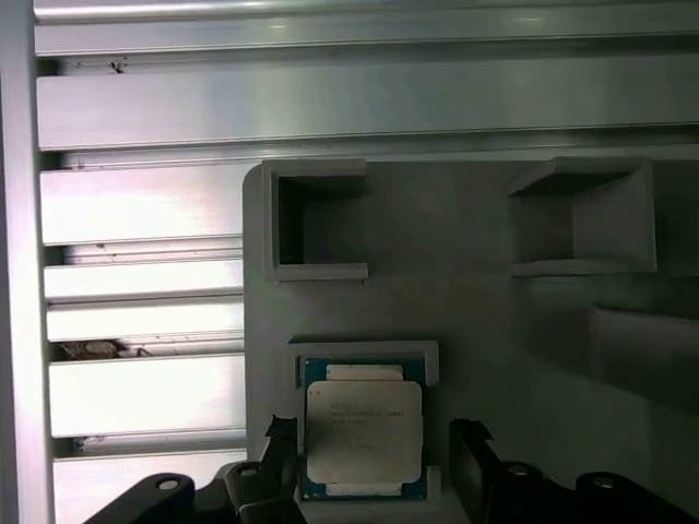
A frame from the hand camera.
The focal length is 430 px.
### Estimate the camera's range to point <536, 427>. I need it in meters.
0.177

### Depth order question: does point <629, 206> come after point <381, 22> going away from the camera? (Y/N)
N

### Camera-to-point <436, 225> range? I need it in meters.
0.177

